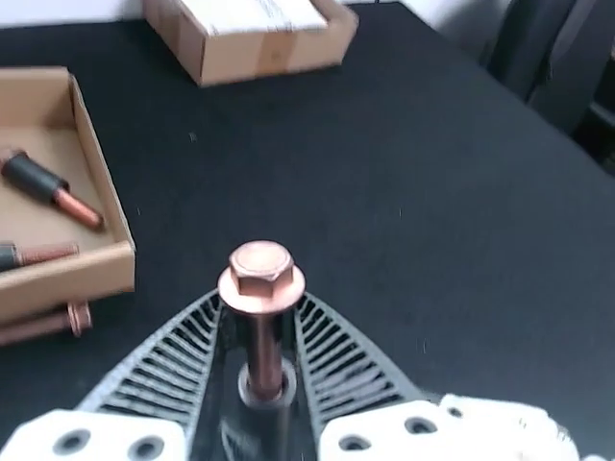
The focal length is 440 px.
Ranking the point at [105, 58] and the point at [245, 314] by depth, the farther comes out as the point at [105, 58].
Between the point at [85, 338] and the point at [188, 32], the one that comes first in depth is the point at [85, 338].
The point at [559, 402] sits 12 inches from the camera.
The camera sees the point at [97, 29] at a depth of 15 inches.
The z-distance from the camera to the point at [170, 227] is 11 inches.
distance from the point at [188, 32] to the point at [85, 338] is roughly 10 inches
